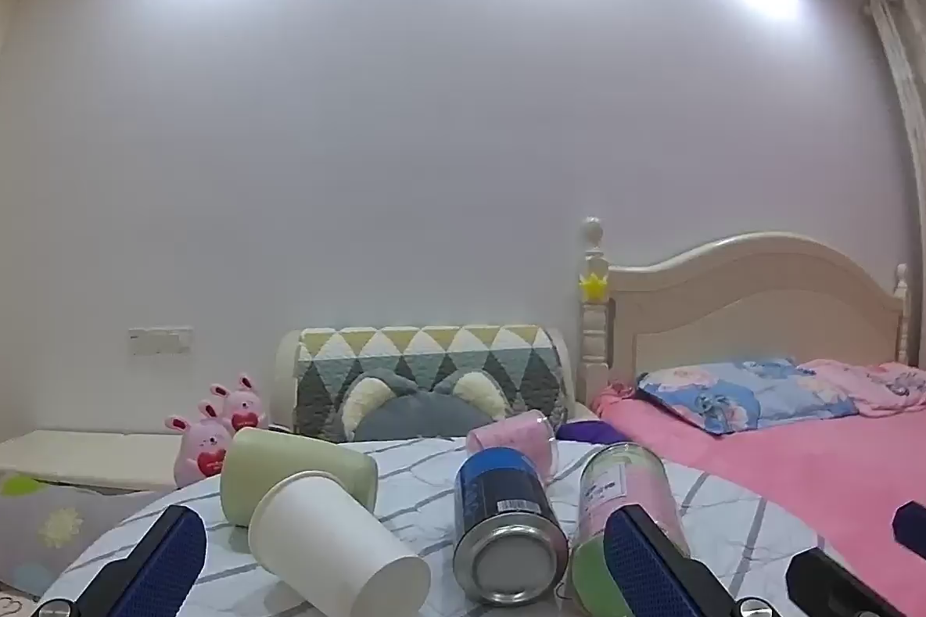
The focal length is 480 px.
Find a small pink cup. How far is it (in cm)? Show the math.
Position in the image: (527, 432)
Edge pixels: (485, 425), (557, 453)
Span in pixels = √((557 − 485)² + (453 − 425)²) = 77 px
Actual span ≈ 6.9 cm
Depth = focal length × actual span ÷ span in pixels = 480 × 6.9 ÷ 77 = 43.0 cm
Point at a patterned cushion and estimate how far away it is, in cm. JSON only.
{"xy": [518, 353], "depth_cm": 117.9}
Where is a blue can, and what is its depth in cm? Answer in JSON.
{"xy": [510, 558], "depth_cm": 24.0}
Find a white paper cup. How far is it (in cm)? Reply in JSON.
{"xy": [310, 530], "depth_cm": 23.7}
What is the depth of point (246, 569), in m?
0.283
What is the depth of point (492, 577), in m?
0.242
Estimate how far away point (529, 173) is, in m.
1.246
